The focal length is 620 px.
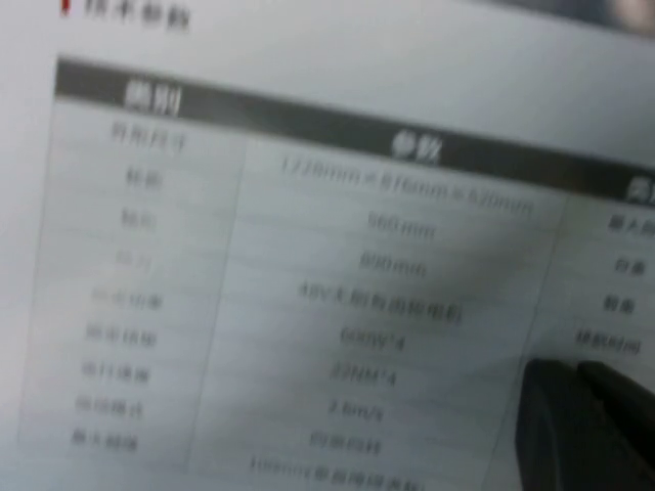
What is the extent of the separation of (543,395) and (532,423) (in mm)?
12

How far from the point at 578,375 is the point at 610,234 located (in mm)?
27

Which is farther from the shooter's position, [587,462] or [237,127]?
[237,127]

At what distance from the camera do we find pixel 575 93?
0.350 ft

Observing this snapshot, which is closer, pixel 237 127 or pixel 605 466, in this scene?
pixel 605 466

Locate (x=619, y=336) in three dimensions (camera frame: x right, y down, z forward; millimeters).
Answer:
(55, 15, 115)

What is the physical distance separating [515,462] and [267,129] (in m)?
0.077

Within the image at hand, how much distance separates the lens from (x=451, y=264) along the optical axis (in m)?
0.112

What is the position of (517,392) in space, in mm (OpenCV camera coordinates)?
(36, 26, 117)

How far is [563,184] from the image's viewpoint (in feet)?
0.359

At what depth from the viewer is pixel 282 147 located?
0.355 feet

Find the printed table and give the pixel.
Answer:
(308, 257)

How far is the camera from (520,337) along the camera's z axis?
11.5 cm

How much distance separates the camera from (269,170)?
0.357 feet

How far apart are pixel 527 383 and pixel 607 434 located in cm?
3.1

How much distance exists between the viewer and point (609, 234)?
4.39 inches

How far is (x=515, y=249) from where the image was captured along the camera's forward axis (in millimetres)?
112
